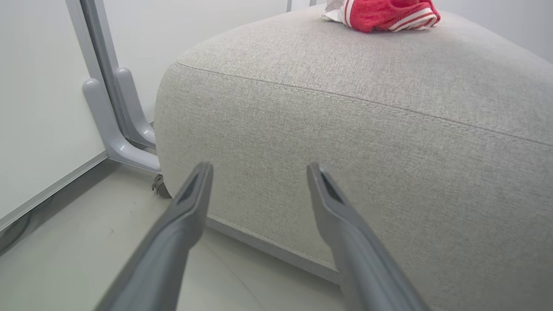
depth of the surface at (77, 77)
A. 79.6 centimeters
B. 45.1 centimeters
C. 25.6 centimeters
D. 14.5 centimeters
B.

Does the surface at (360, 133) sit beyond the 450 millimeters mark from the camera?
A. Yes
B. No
B.

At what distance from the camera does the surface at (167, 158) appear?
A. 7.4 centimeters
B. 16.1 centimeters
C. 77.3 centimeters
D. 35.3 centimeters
D.

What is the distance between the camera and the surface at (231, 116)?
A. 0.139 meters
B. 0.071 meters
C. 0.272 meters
C.

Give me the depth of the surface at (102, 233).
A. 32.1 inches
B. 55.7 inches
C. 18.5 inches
C.

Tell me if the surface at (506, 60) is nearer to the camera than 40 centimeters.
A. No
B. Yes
B.

